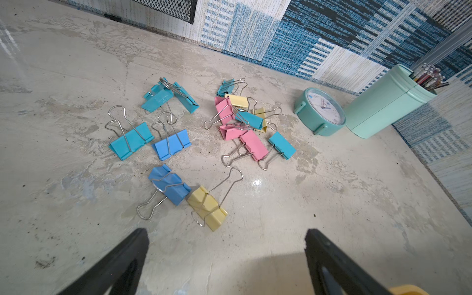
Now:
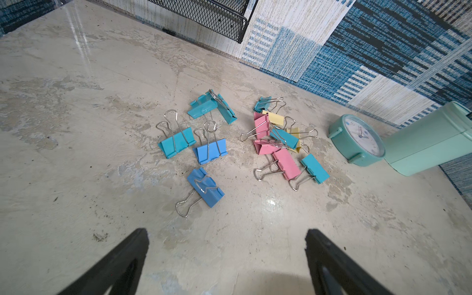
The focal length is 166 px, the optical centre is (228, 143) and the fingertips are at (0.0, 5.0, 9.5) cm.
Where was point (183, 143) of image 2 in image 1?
[139, 141]
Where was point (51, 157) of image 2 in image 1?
out of view
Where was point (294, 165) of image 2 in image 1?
[261, 145]
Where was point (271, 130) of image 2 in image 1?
[236, 114]
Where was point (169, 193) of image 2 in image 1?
[128, 197]
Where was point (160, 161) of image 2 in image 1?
[113, 165]
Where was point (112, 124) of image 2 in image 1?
[48, 132]
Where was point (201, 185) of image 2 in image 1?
[163, 183]
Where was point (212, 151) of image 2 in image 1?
[173, 144]
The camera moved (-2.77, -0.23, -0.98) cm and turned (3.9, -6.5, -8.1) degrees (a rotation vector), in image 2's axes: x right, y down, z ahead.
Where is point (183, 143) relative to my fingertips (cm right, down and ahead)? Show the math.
In image 1: (139, 141)
Lens distortion: small
Without the rotation = (139, 141) rotated by (-3.9, 6.5, 8.1) degrees = (162, 142)
Parallax in x = 162 - 183 = -21 px
Pixels from centre = 162 - 228 = -66 px
Depth = (focal length × move right - pixels from centre × move ahead) / parallax = (166 × (-2.77) - (-66) × (-0.98)) / (-21) = (-459.82 - 64.68) / (-21) = -524.5 / (-21) = 25.0 cm
Right of the camera = (x - centre x) × depth / focal length = (183 - 228) × 25.0 / 166 = -6.8 cm
Down from the camera = (y - centre y) × depth / focal length = (143 - 143) × 25.0 / 166 = 0.0 cm
From the fingertips = (right, down, depth) - fingertips = (-6.8, 0.0, 25.0) - (0.0, 5.0, 9.5) = (-6.8, -5.0, 15.5) cm
Is that point where the fingertips would close? no
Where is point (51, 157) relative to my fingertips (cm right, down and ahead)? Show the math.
In image 1: out of view, so can't triangulate
Depth ≈ 18.8 cm
Right of the camera = (x - centre x) × depth / focal length = (51 - 228) × 18.8 / 166 = -20.0 cm
Down from the camera = (y - centre y) × depth / focal length = (157 - 143) × 18.8 / 166 = 1.6 cm
From the fingertips = (right, down, depth) - fingertips = (-20.0, 1.6, 18.8) - (0.0, 5.0, 9.5) = (-20.0, -3.4, 9.3) cm
Is that point where the fingertips would close? no
